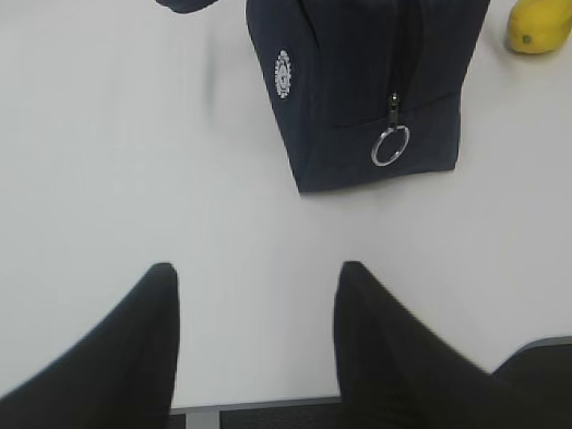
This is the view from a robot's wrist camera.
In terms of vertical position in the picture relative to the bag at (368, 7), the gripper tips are further down.
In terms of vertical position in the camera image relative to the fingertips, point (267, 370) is further down.
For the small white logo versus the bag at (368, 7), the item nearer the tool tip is the bag.
